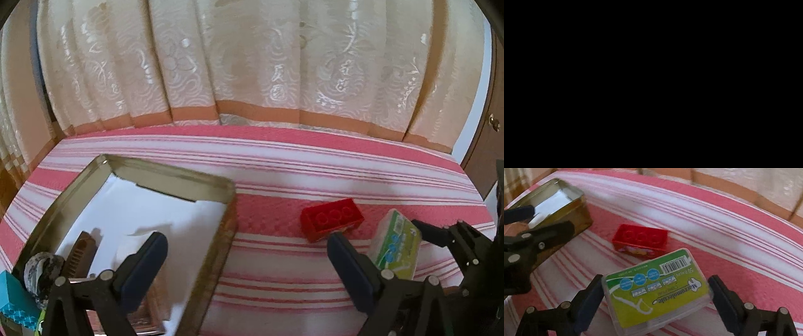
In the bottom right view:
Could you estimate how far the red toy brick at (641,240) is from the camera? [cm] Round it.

16 centimeters

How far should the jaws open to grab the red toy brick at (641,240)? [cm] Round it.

4 centimeters

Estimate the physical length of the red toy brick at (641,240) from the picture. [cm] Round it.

6 centimeters

